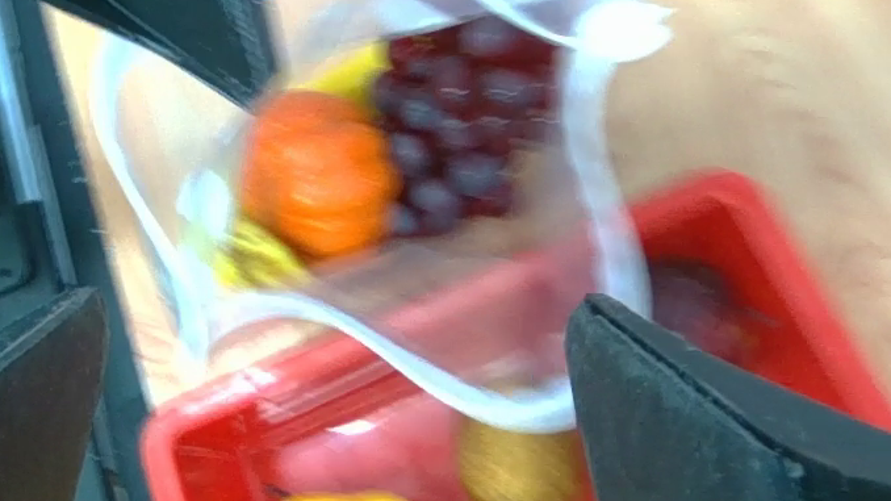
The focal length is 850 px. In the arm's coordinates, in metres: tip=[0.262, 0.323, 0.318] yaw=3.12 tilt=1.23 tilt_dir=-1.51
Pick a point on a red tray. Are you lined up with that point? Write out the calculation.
Red tray: at (335, 429)
Spot straight below the gripper: (458, 433)
Gap right in the picture ~ -0.067 m
Gap up in the picture ~ 0.008 m
Picture right, in the arm's axes = (cos(yaw), sin(yaw)) = (cos(3.12), sin(3.12)) = (-1.000, 0.022)
Picture up, in the arm's axes = (-sin(yaw), cos(yaw)) = (-0.022, -1.000)
Move = gap right * picture right + gap up * picture up = -0.067 * (-1.000, 0.022) + 0.008 * (-0.022, -1.000) = (0.067, -0.009) m
Target = tip + move = (0.262, 0.323) + (0.067, -0.009) = (0.329, 0.314) m
Length of the move = sqrt(0.067**2 + (-0.009)**2) = 0.068 m
Lined up (within 0.02 m)? 0.068 >= 0.02, so no
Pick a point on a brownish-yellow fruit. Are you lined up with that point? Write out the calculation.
Brownish-yellow fruit: at (522, 468)
Spot straight below the gripper: (458, 433)
Gap right in the picture ~ 0.027 m
Gap up in the picture ~ -0.016 m
Picture right, in the arm's axes = (cos(yaw), sin(yaw)) = (cos(3.12), sin(3.12)) = (-1.000, 0.022)
Picture up, in the arm's axes = (-sin(yaw), cos(yaw)) = (-0.022, -1.000)
Move = gap right * picture right + gap up * picture up = 0.027 * (-1.000, 0.022) + (-0.016) * (-0.022, -1.000) = (-0.027, 0.017) m
Target = tip + move = (0.262, 0.323) + (-0.027, 0.017) = (0.235, 0.340) m
Length of the move = sqrt((-0.027)**2 + 0.017**2) = 0.032 m
Lined up (within 0.02 m)? 0.032 >= 0.02, so no
